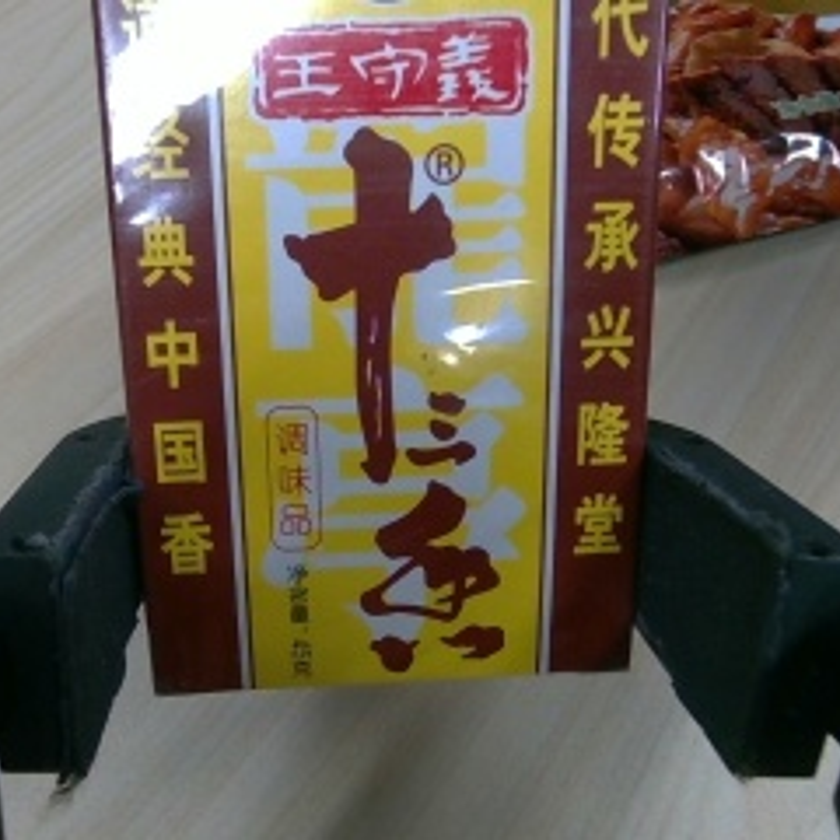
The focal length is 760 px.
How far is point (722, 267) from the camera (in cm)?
19.1
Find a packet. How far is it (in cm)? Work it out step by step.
Location: (379, 166)
Edges: (124, 346), (645, 346)
Size in the image = 645 - 124 = 521 px
Real size ≈ 5.5 cm
Distance = focal length * real size / size in the image = 760 * 5.5 / 521 = 8.0 cm
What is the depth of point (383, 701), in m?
0.144
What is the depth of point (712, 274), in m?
0.190
